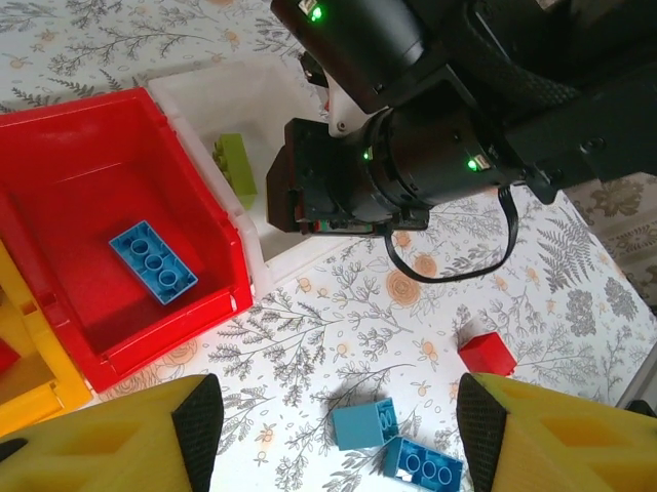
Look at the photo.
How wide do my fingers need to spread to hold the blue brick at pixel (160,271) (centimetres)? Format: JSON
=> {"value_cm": 3.1}
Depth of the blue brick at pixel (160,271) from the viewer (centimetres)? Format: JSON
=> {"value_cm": 30.4}
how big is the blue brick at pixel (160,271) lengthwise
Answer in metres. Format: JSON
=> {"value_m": 0.063}
